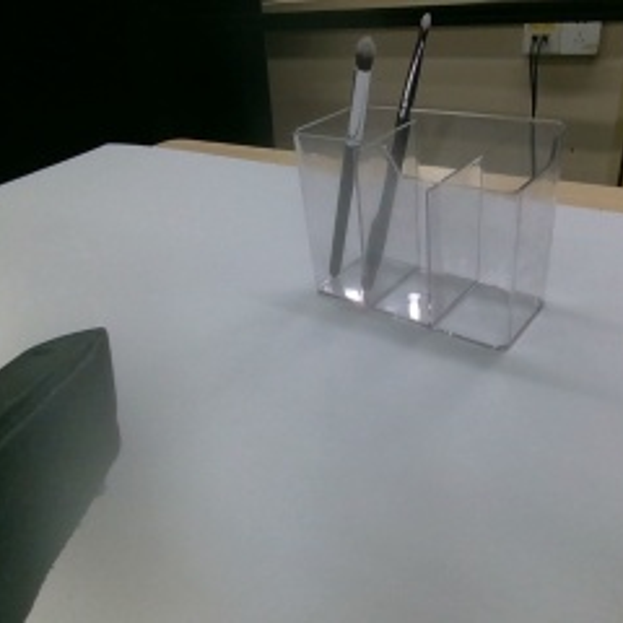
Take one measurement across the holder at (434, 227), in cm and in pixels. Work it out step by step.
True span ≈ 14.1 cm
Edges: (294, 147), (551, 238)
Apparent span = √((551 − 294)² + (238 − 147)²) = 273 px
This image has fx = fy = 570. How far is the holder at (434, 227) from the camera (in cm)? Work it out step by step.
Distance from the camera = focal length × true span ÷ apparent span = 570 × 14.1 ÷ 273 = 29.4 cm
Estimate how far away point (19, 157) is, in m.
0.948
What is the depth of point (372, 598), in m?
0.185
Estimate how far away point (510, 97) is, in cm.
145.4
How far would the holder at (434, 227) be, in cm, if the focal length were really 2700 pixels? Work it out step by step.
Distance from the camera = focal length × true span ÷ apparent span = 2700 × 14.1 ÷ 273 = 139.5 cm
